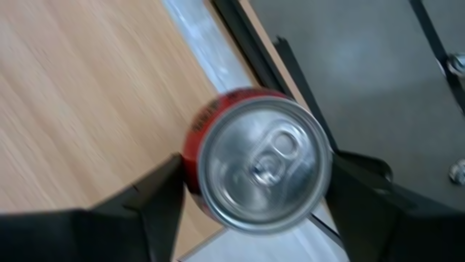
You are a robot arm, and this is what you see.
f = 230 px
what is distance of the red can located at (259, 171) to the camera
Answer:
Depth: 9.5 centimetres.
